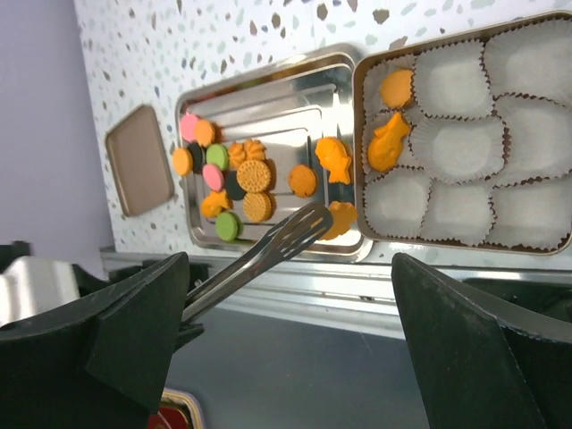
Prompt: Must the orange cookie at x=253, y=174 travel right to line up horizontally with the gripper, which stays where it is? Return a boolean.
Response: True

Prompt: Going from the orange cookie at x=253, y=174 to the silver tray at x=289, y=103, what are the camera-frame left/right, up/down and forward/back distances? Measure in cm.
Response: right by 5.0 / up by 9.2 / back by 2.8

